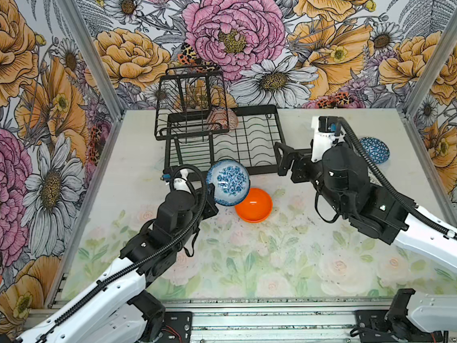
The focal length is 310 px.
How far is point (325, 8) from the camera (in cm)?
95.4
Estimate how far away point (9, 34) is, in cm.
71.1
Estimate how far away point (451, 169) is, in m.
1.038
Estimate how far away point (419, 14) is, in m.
0.972
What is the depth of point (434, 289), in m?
0.815
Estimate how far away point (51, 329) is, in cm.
44.0
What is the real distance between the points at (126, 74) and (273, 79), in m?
0.549
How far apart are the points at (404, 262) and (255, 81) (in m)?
0.763
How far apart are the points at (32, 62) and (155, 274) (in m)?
0.634
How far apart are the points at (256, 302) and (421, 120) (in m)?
0.915
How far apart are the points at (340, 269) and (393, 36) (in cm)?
76.3
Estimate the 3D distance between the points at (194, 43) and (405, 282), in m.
0.961
